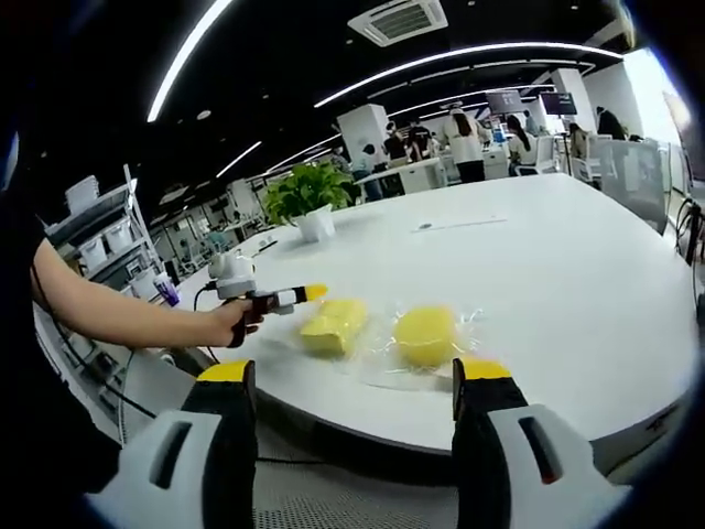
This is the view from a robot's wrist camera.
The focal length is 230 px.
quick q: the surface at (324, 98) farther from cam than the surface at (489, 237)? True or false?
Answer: true
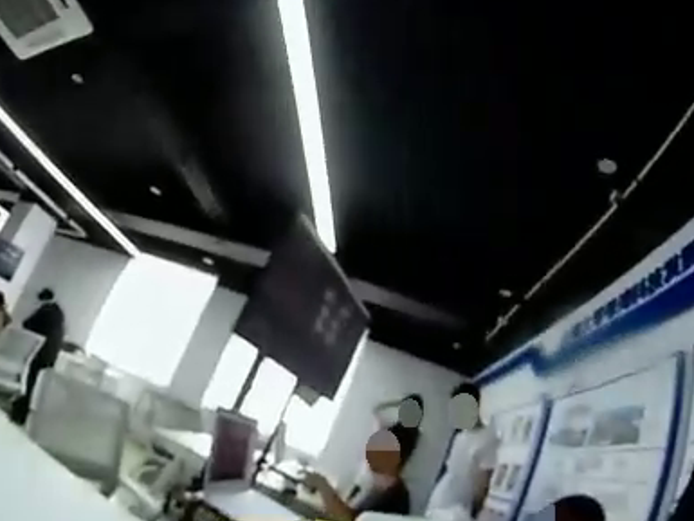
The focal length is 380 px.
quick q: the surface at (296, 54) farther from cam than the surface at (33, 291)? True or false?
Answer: false
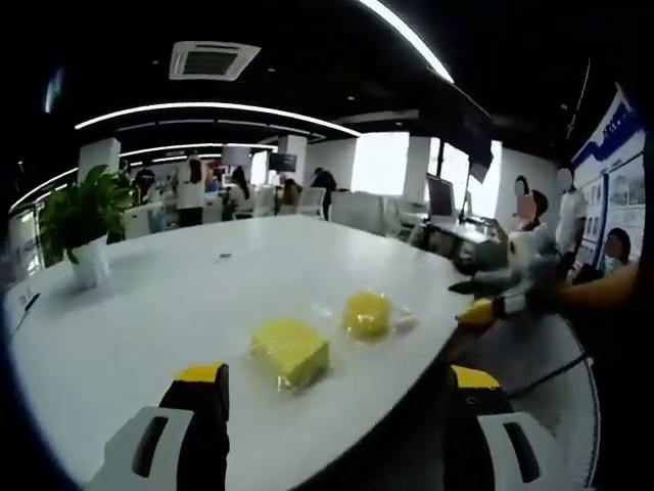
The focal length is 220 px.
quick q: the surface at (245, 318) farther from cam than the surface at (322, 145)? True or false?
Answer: false
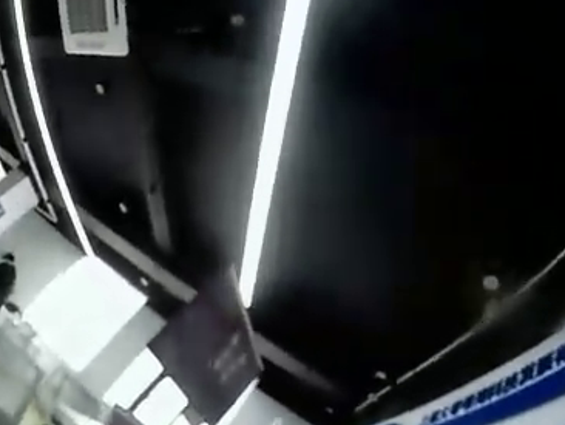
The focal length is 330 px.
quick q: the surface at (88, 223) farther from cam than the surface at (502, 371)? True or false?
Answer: true
